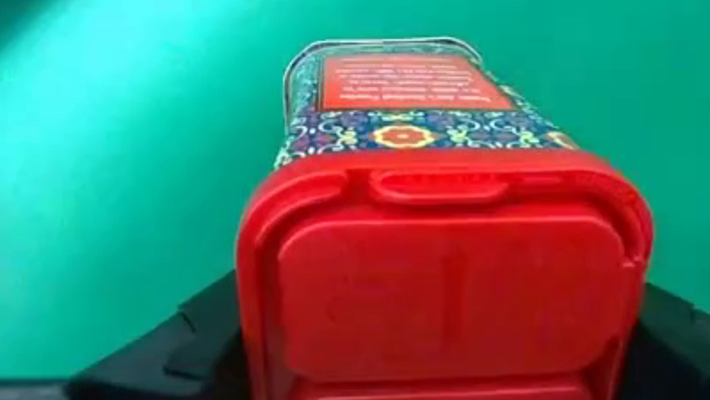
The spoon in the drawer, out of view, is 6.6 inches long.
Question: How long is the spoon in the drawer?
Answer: The spoon in the drawer is 6.6 inches long.

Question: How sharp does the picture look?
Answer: Rather soft and slightly blurry.

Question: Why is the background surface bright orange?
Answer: It's actually green, not orange.

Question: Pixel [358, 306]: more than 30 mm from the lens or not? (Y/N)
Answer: Y.

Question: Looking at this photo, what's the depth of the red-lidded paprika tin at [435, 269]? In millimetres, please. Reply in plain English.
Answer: I'd estimate 63 mm.

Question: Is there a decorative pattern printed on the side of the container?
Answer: Yes, it has a colorful floral pattern.

